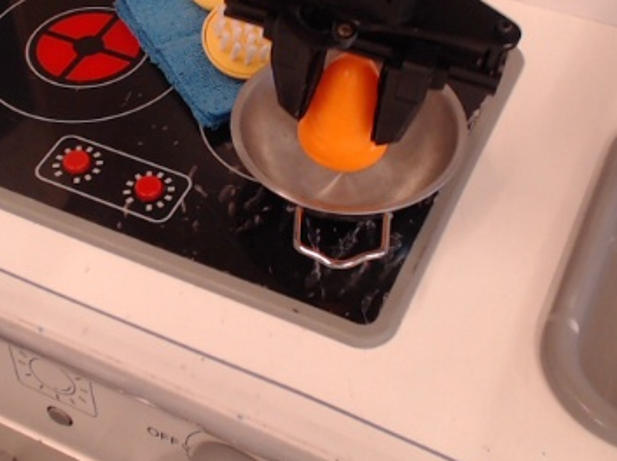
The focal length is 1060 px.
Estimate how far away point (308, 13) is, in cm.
37.1
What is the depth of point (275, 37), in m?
0.370
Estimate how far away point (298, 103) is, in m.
0.398
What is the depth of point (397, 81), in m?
0.366
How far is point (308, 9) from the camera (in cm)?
36.8
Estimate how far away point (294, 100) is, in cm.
39.6
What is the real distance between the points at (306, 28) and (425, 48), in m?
0.042
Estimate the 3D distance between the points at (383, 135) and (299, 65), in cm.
4.4
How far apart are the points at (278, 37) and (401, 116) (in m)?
0.053
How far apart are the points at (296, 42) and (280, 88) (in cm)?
2.9
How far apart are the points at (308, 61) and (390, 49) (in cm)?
3.0
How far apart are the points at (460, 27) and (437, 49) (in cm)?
1.3
